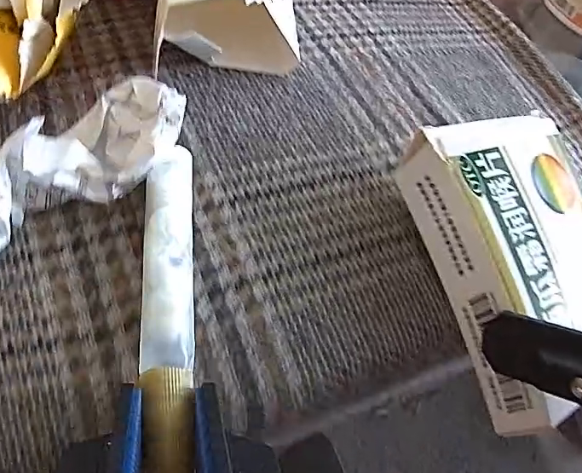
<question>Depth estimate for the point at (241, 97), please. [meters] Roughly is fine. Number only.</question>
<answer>0.19</answer>
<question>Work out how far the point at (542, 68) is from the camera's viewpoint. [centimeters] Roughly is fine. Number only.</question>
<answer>27</answer>
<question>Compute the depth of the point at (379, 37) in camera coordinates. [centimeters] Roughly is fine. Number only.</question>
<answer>24</answer>
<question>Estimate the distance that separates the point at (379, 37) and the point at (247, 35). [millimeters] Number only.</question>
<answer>91</answer>
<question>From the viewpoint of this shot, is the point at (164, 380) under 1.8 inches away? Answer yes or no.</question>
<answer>No.</answer>
